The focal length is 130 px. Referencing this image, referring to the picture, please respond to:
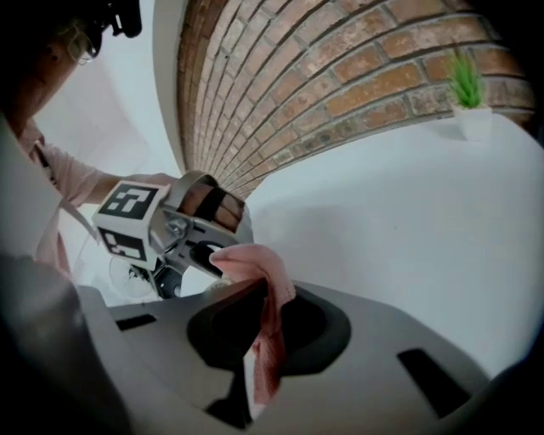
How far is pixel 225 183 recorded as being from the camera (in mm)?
1154

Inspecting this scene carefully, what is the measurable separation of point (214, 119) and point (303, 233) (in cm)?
67.4

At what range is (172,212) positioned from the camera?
0.104m

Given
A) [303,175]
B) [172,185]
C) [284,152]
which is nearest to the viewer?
[172,185]

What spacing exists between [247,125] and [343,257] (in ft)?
1.769

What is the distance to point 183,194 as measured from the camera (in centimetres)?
11.9

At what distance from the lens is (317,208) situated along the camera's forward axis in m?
0.199

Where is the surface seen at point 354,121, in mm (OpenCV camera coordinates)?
(196, -221, 237)

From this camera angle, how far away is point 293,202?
0.872 feet

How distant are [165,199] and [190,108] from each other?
2.584ft

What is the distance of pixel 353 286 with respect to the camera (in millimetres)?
90

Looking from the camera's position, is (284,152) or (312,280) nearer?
(312,280)

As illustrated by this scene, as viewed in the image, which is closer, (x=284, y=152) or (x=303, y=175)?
(x=303, y=175)

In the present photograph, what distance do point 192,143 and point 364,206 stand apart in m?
1.200

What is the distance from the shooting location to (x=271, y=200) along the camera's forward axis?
14.02 inches

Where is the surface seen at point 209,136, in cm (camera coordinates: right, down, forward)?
(-37.7, -46.9, 66.0)

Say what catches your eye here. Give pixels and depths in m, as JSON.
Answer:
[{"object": "cloth", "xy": [268, 316], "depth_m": 0.094}]

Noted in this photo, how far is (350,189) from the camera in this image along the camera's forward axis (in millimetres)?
174
